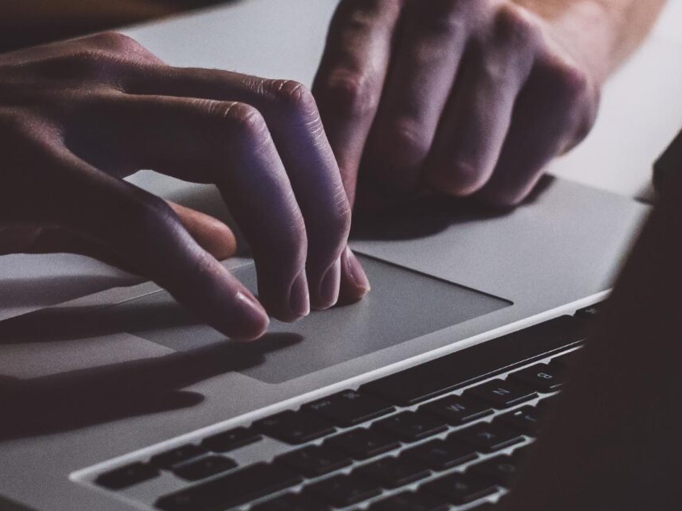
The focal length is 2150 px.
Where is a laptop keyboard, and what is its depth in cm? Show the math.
Position in the image: (374, 466)
Endpoints: (99, 485), (558, 389)
Size in the image = √((558 − 99)² + (485 − 389)²) = 469 px
Actual size ≈ 14.6 cm
Depth = focal length × actual size / size in the image = 2150 × 14.6 / 469 = 66.9 cm
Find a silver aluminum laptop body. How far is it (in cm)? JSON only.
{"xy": [197, 387], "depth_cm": 75.2}
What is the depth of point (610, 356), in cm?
52.8
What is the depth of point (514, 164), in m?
1.004
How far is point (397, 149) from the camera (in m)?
0.991
